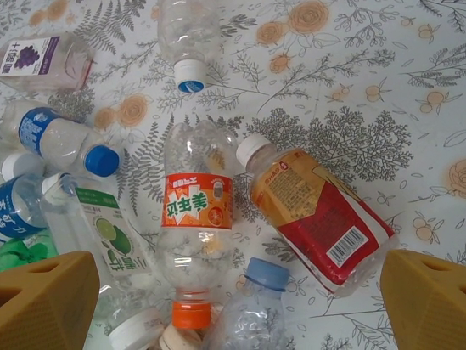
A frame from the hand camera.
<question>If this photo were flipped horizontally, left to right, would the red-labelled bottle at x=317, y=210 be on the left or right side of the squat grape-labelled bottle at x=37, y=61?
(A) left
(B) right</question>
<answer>A</answer>
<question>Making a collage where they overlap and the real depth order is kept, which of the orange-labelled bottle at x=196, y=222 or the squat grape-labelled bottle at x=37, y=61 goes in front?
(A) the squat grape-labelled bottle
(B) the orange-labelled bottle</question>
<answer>B</answer>
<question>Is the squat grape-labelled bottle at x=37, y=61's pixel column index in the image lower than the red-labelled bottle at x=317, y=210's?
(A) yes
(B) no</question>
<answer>A</answer>
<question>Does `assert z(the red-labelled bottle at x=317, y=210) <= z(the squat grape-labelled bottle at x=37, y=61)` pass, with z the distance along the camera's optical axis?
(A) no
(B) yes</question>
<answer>B</answer>
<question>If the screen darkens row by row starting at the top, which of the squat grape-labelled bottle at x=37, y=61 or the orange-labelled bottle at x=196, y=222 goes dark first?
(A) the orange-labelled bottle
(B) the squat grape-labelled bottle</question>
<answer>B</answer>
